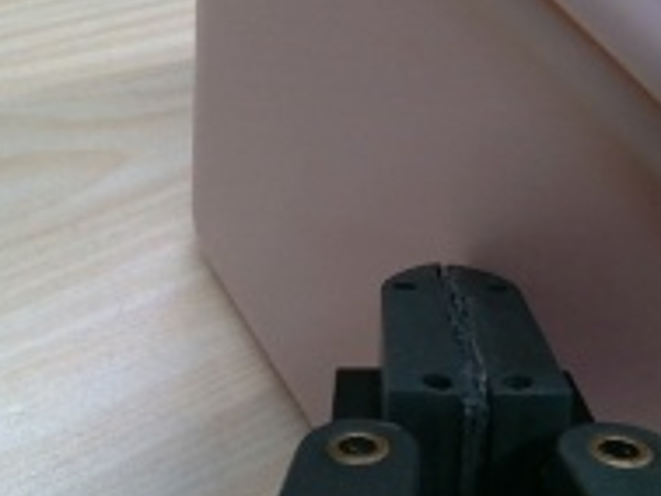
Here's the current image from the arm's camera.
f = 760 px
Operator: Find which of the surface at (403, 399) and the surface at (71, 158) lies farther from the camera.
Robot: The surface at (71, 158).
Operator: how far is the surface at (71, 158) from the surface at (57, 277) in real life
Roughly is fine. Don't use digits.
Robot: Forty-two millimetres.
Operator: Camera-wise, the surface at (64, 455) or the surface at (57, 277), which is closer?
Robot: The surface at (64, 455).
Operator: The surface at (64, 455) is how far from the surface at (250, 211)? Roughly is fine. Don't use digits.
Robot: Sixty-seven millimetres.
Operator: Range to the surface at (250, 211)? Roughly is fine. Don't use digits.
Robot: One hundred seventy-five millimetres.
